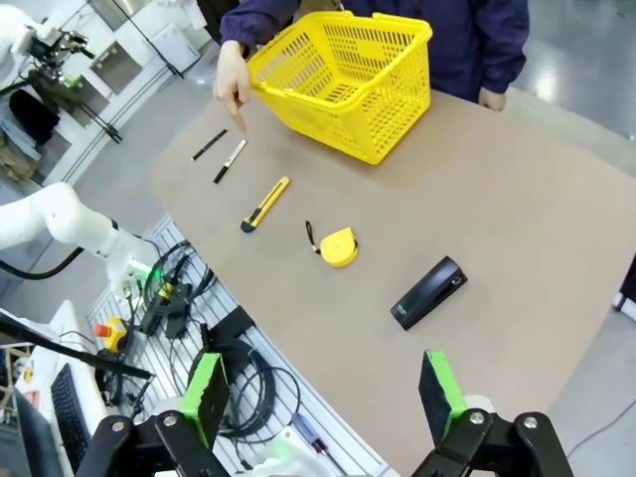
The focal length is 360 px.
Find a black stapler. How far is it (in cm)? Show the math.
Location: (444, 277)
Opposite edges: (397, 319), (458, 267)
Span in pixels = √((458 - 397)² + (319 - 267)²) = 80 px
Physical span ≈ 11.1 cm
Depth = focal length · physical span / span in pixels = 360 · 11.1 / 80 = 50.0 cm
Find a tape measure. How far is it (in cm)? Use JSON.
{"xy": [339, 247], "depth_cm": 59.1}
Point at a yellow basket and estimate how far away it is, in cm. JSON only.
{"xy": [343, 77], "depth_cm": 82.1}
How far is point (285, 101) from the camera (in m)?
0.638
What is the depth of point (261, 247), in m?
0.696
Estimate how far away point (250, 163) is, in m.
0.836
